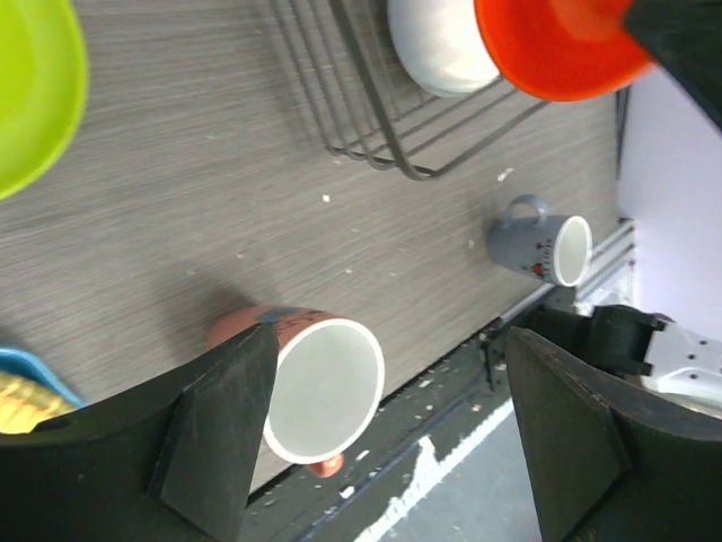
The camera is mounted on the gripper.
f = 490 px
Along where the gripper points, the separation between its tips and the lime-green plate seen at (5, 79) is 13.6 cm.
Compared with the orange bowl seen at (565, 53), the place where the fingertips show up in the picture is lower.
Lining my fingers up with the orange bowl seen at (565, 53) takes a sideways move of 7.5 cm to the right.
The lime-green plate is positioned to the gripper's left.
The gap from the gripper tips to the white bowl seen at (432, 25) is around 27.1 cm.
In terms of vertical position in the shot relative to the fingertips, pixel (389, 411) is further down.
